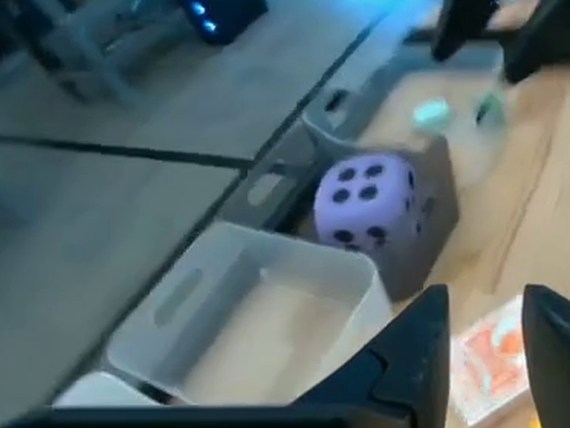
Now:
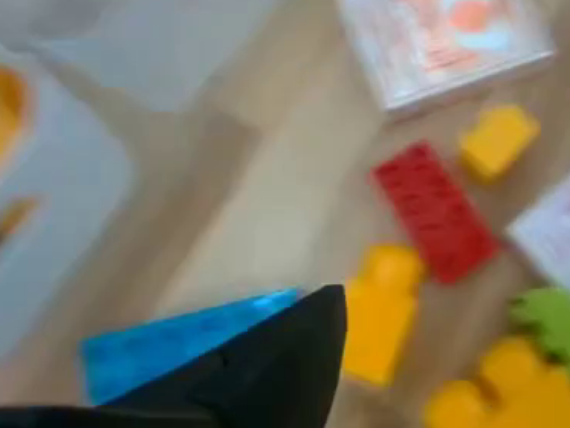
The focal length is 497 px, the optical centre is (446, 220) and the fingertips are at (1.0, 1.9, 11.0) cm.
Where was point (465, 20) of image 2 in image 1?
[511, 346]
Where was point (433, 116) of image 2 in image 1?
[505, 424]
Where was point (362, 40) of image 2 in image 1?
[452, 382]
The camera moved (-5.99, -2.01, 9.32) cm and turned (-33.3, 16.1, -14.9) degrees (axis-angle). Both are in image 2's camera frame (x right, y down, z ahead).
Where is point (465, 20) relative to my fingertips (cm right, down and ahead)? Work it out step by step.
Match in image 1: (511, 346)
Lens distortion: small
With the camera's turn undone = (511, 346) rotated by (33.3, -16.1, 14.9) degrees = (372, 43)
Parallax in x = 372 - 465 = -93 px
Pixels from centre = 372 - 446 = -74 px
Depth = (focal length * move right - pixels from centre * move ahead) / parallax = (497 * (-5.99) - (-74) * 9.32) / (-93) = (-2977.03 - (-689.68)) / (-93) = -2287.35 / (-93) = 24.6 cm
Right of the camera = (x - centre x) * depth / focal length = (465 - 446) * 24.6 / 497 = 0.9 cm
Down from the camera = (y - centre y) * depth / focal length = (20 - 220) * 24.6 / 497 = -9.9 cm
Offset = (right, down, depth) - fingertips = (0.9, -9.9, 24.6) - (1.0, 1.9, 11.0) = (-0.1, -11.8, 13.6) cm
Between the fingers? no
